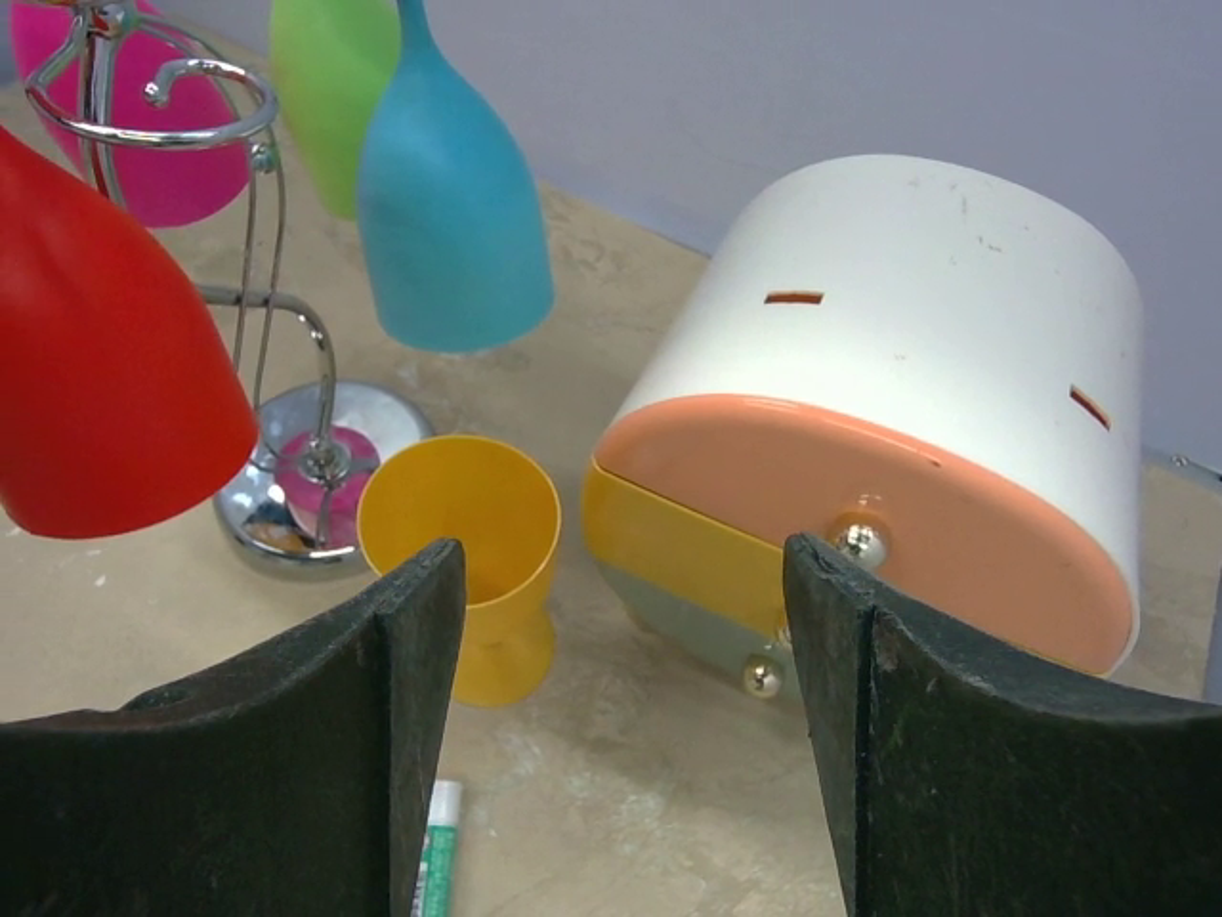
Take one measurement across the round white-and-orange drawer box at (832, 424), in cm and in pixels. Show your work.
Real span ≈ 20.5 cm
Edges: (612, 422), (1139, 428)
Span in pixels = √((1139 - 612)² + (428 - 422)²) = 527 px
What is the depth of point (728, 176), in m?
0.601
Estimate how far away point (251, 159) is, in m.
0.333
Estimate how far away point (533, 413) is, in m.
0.548
